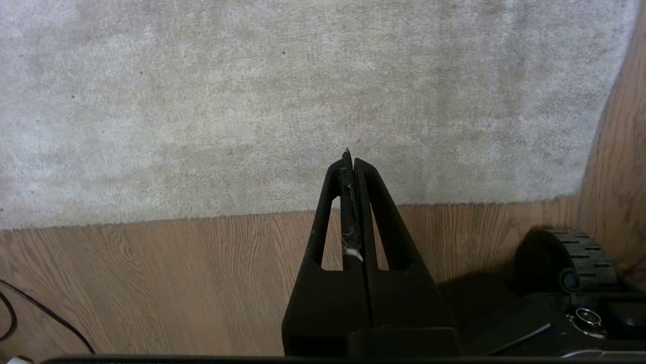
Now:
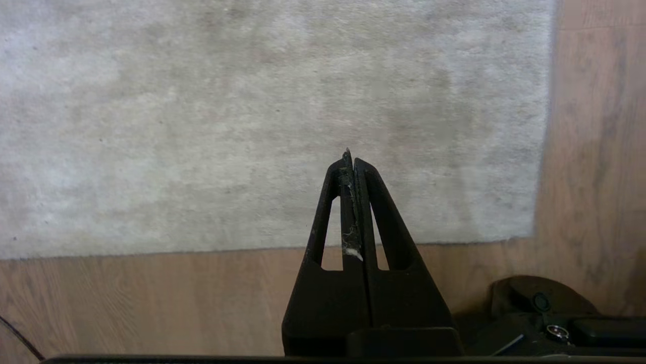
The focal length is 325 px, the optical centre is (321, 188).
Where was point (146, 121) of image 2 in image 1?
[122, 71]
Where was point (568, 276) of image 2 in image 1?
[611, 234]
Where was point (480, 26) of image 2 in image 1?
out of view
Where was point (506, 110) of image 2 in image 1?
[572, 43]
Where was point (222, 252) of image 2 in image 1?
[230, 218]
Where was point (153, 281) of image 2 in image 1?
[159, 248]
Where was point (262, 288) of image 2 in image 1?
[276, 253]
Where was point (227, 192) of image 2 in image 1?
[229, 154]
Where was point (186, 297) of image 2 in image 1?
[196, 262]
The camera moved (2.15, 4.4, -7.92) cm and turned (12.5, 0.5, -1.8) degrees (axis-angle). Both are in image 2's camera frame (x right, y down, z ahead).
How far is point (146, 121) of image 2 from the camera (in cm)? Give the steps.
Same point in image 1: (122, 71)
Lens distortion: small
Corrected for the turn = (122, 71) rotated by (-12.5, -0.5, 1.8) degrees = (131, 140)
Disparity in y = 140 - 121 = 19 px
Pixels from centre = 140 - 188 = -48 px
Depth = (focal length · move down - pixels from centre · move ahead) / disparity = (325 · 4.4 - (-48) · (-7.92)) / 19 = (1430 - 380.16) / 19 = 1049.84 / 19 = 55.3 cm
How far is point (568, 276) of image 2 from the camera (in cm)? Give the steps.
Same point in image 1: (611, 234)
Lens distortion: small
Corrected for the turn = (611, 234) rotated by (-12.5, -0.5, 1.8) degrees = (620, 319)
Disparity in x = 620 - 568 = 52 px
Pixels from centre = 620 - 321 = 299 px
Depth = (focal length · move right - pixels from centre · move ahead) / disparity = (325 · 2.15 - 299 · (-7.92)) / 52 = (698.75 - (-2368.08)) / 52 = 3066.83 / 52 = 59.0 cm
